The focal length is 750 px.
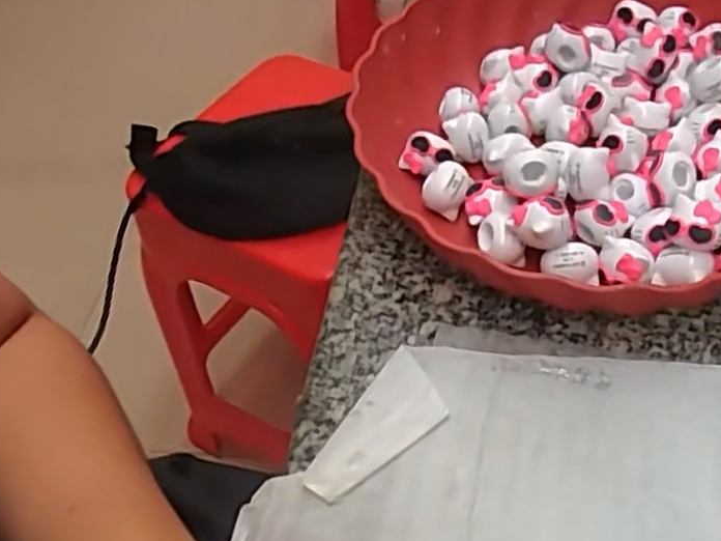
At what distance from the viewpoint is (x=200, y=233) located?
78.4 centimetres

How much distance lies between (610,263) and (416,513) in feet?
0.458

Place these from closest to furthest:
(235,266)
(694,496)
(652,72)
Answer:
(694,496), (652,72), (235,266)

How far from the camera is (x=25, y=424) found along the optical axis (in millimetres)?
297

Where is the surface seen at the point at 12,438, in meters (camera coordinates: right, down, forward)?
(-0.122, 0.062, 0.289)

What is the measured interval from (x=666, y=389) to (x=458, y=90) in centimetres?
20.4

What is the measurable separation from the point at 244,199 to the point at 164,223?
96 millimetres

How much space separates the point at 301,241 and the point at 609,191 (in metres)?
0.424

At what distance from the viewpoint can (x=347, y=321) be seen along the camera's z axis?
1.140 feet

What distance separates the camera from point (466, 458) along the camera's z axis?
0.287 metres

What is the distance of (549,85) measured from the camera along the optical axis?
0.412 m

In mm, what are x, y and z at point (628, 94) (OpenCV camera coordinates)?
(143, -94, 396)

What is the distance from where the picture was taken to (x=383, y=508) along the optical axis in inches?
11.04

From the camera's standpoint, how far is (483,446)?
28.9cm

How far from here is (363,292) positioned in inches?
14.11

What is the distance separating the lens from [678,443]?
27.6 cm

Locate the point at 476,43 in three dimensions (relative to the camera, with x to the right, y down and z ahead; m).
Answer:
(0.068, -0.128, 0.438)

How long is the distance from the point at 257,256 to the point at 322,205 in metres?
0.081

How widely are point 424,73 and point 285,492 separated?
0.241 m

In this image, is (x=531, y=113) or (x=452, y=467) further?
(x=531, y=113)

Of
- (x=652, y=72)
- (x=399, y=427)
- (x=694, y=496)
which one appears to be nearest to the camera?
(x=694, y=496)

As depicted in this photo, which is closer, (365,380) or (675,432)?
(675,432)

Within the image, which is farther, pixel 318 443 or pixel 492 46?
pixel 492 46
